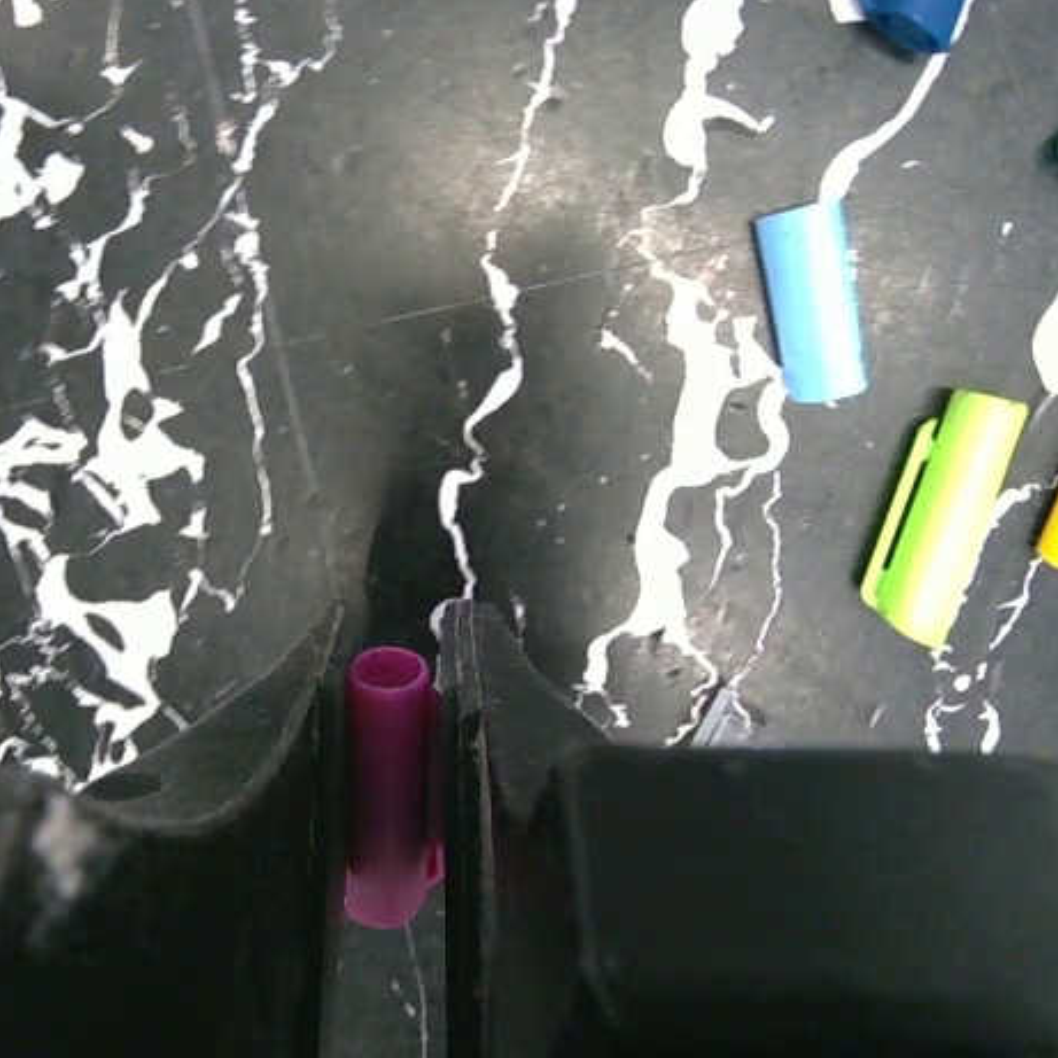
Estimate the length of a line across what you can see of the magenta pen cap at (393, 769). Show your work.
Actual size ~ 4.1 cm
Opposite edges: (393, 646), (393, 928)
Size in the image = 928 - 646 = 282 px
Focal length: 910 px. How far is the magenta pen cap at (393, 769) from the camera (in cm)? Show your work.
Depth = focal length * actual size / size in the image = 910 * 4.1 / 282 = 13.2 cm
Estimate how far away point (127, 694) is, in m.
0.175
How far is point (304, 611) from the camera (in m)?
0.168
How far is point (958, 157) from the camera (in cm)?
14.0
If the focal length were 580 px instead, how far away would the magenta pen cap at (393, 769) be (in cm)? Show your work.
Depth = focal length * actual size / size in the image = 580 * 4.1 / 282 = 8.4 cm
